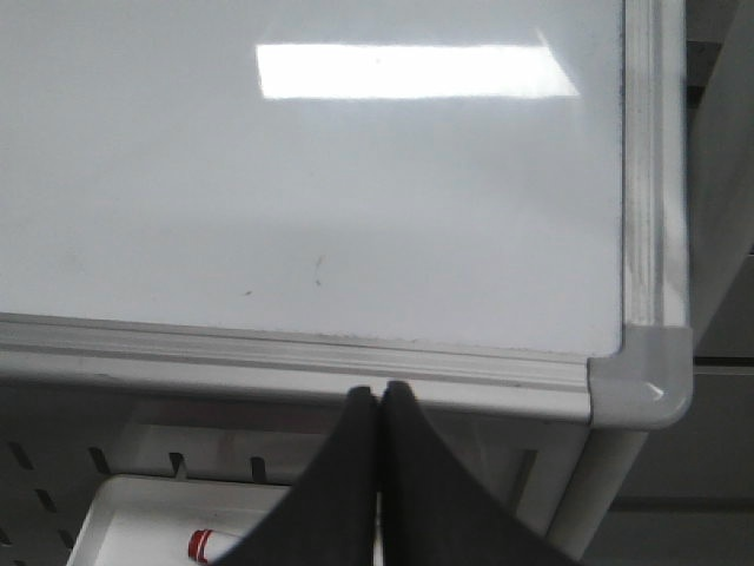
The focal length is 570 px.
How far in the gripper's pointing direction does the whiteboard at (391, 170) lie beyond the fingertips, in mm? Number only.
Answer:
98
